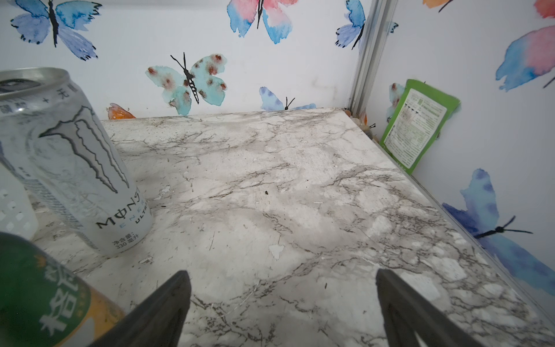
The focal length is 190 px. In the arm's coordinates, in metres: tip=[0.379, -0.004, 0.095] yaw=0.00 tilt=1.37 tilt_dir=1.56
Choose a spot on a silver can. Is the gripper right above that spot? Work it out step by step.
Silver can: at (58, 152)
Spot straight below the gripper: (275, 339)
Offset right in the picture ≈ -0.145 m
Offset up in the picture ≈ 0.062 m
Picture right, in the arm's axes = (cos(yaw), sin(yaw)) = (cos(0.00), sin(0.00)) = (1.000, 0.000)
Picture up, in the arm's axes = (-sin(yaw), cos(yaw)) = (0.000, 1.000)
Move = offset right × picture right + offset up × picture up = -0.145 × (1.000, 0.000) + 0.062 × (0.000, 1.000) = (-0.145, 0.062) m
New position = tip + move = (0.379, -0.004) + (-0.145, 0.062) = (0.234, 0.058) m
Length of the move = √((-0.145)² + 0.062²) = 0.158 m
Lined up (within 0.02 m)? 0.158 ≥ 0.02, so no
